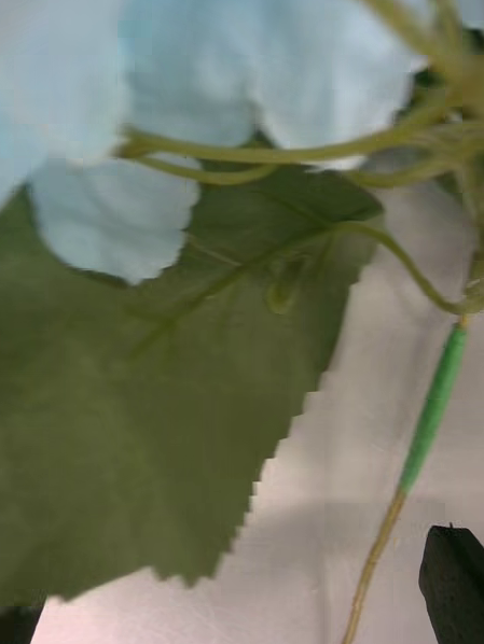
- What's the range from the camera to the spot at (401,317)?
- 10.7 centimetres
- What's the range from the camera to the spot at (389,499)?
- 12.2 centimetres
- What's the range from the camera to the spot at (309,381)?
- 11.0 centimetres
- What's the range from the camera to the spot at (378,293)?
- 10.5 centimetres
